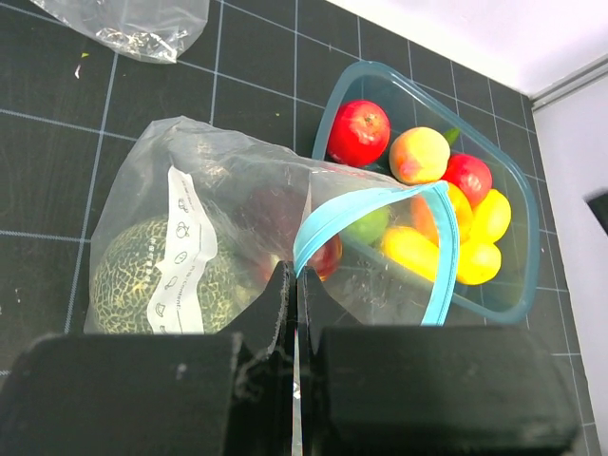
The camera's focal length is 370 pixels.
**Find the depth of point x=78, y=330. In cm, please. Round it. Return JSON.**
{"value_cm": 31}

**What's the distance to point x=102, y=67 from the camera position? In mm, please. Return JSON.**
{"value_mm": 372}

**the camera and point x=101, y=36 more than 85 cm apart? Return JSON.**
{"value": false}

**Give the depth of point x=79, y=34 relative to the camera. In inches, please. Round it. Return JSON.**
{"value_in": 15}

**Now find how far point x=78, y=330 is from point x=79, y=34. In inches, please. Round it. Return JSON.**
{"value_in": 11}

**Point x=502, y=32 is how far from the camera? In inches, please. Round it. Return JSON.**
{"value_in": 26}

